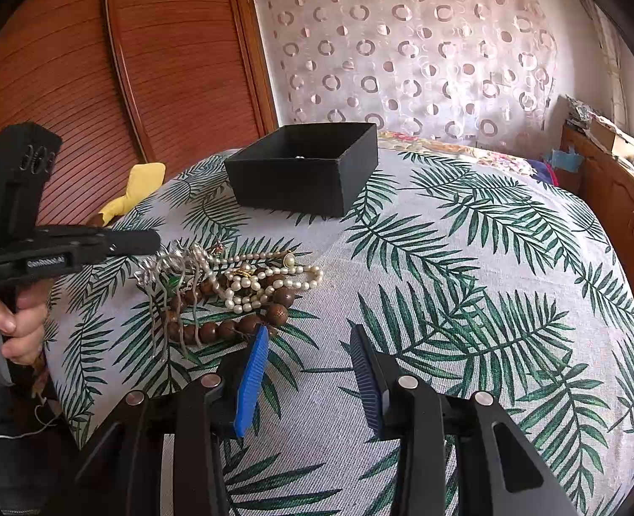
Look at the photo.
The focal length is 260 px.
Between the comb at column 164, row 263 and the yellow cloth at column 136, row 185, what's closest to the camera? the comb
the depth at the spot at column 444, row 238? approx. 19.3 cm
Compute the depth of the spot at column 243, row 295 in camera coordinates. approx. 16.6 cm
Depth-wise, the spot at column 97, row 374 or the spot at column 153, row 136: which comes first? the spot at column 97, row 374
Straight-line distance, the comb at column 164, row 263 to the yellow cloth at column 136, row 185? approx. 50.9 cm
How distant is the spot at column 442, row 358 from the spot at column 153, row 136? approx. 106.6 cm
